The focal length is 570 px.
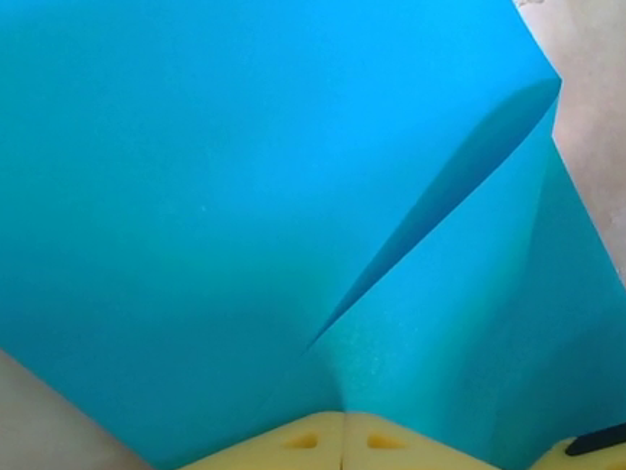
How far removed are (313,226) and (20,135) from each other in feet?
0.135

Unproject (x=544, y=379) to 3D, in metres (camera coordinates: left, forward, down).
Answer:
(-0.053, 0.127, 0.033)

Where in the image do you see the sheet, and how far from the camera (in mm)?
(175, 99), 74 mm

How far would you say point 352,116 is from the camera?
3.48 inches

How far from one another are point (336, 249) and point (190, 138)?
0.029 meters

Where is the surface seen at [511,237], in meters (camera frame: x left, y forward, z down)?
(-0.040, 0.113, 0.001)

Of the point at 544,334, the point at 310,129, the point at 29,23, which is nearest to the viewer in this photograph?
the point at 29,23

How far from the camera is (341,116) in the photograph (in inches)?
3.45

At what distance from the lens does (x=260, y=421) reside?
87mm

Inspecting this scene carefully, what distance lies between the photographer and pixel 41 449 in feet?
0.229

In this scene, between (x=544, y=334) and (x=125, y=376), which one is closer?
(x=125, y=376)

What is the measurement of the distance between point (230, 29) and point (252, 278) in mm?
34

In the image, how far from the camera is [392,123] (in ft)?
0.305

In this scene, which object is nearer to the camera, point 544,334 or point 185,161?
point 185,161

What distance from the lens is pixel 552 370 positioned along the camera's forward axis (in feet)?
0.419

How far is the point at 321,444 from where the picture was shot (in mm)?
78

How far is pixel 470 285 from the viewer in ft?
0.354
